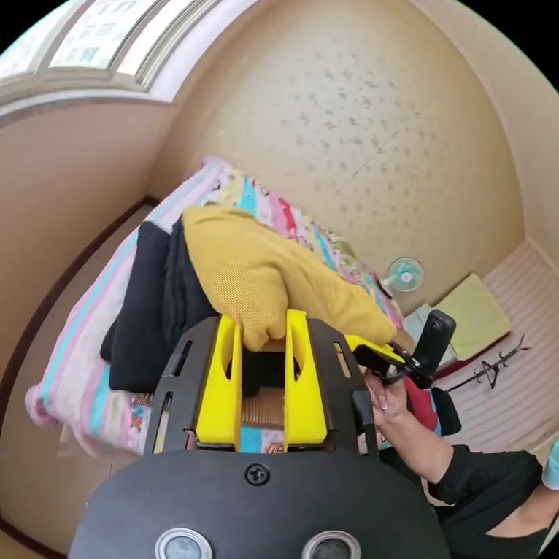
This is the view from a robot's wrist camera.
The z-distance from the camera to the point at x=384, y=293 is 200 cm.
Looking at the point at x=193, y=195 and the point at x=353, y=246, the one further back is the point at x=353, y=246.
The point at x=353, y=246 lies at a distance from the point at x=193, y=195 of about 161 cm.
